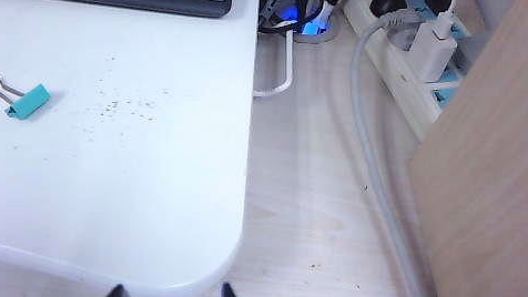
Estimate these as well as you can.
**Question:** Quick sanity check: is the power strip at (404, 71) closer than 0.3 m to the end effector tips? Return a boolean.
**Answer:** False

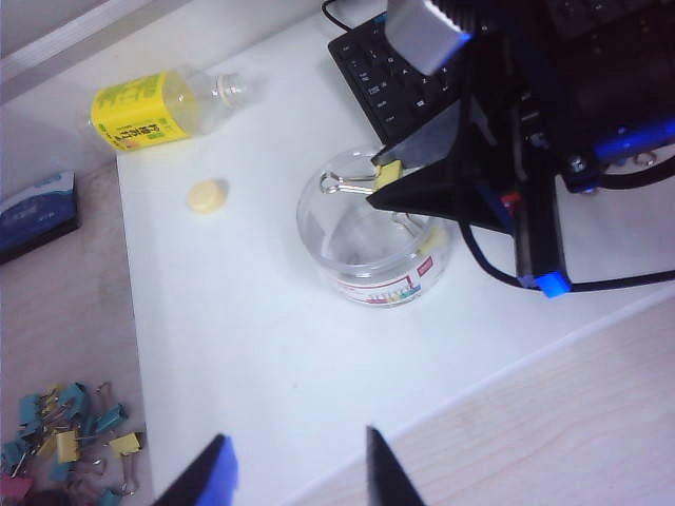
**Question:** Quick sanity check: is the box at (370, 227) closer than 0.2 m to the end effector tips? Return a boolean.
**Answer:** False

